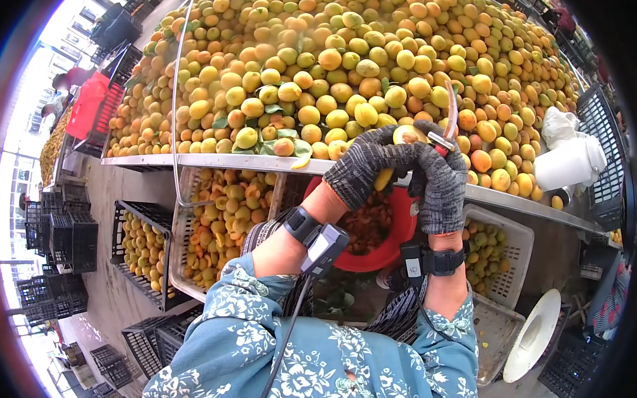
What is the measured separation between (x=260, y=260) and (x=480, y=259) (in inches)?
28.44

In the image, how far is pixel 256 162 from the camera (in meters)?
0.369

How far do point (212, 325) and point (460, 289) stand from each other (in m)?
0.330

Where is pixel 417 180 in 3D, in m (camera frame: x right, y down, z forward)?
(0.136, -0.027, 0.270)

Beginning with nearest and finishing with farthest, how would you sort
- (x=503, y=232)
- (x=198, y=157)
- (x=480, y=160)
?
(x=480, y=160) → (x=198, y=157) → (x=503, y=232)

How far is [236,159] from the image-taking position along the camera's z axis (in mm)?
377

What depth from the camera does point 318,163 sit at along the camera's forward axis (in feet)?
1.182

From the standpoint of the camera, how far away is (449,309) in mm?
233

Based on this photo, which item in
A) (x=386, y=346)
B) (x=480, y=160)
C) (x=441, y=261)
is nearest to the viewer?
(x=441, y=261)

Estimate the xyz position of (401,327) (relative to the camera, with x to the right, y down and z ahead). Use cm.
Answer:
(16.0, 24.2, 32.8)

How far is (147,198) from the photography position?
93.9 cm

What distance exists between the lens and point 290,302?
35.6cm

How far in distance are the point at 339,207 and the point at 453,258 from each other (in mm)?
171

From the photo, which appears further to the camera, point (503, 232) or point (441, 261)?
point (503, 232)

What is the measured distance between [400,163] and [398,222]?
0.427 metres

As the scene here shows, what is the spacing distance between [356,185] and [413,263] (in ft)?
0.481

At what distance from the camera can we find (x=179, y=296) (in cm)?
68.7

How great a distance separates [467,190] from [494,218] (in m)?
0.322

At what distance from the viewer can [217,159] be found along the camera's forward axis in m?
0.380

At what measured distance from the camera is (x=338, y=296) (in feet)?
2.426

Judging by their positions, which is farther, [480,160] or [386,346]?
[480,160]

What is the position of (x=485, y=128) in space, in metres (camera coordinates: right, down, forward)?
(0.354, -0.156, 0.329)
